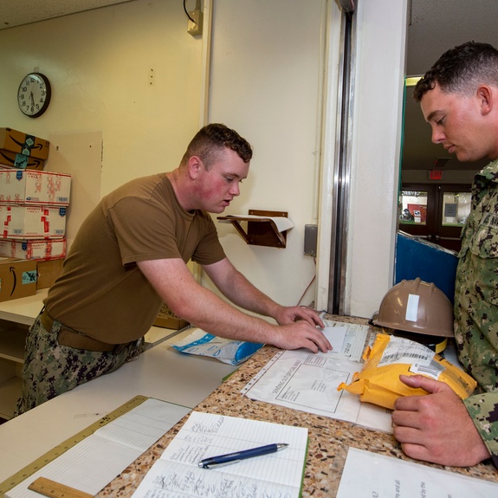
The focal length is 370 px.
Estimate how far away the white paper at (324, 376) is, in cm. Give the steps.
Edge pixels: (240, 391), (392, 428)
Real size across the view ≈ 34.6 cm
Size in the image = sqrt((392 - 240)^2 + (428 - 391)^2) = 156 px
Depth = focal length * real size / size in the image = 370 * 34.6 / 156 = 82.1 cm
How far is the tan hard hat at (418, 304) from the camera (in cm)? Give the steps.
Edge pixels: (374, 316), (453, 316)
Real size across the view ≈ 23.5 cm
Size in the image = 453 - 374 = 79 px
Depth = focal length * real size / size in the image = 370 * 23.5 / 79 = 110.1 cm
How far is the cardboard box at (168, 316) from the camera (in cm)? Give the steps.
Edge pixels: (158, 312), (188, 326)
Real size across the view ≈ 17.9 cm
Size in the image = sqrt((188 - 158)^2 + (326 - 312)^2) = 33 px
Depth = focal length * real size / size in the image = 370 * 17.9 / 33 = 200.7 cm
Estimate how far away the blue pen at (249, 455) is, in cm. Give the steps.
Edge pixels: (198, 465), (288, 444)
Real size across the view ≈ 13.8 cm
Size in the image = sqrt((288 - 198)^2 + (465 - 444)^2) = 92 px
Depth = focal length * real size / size in the image = 370 * 13.8 / 92 = 55.5 cm
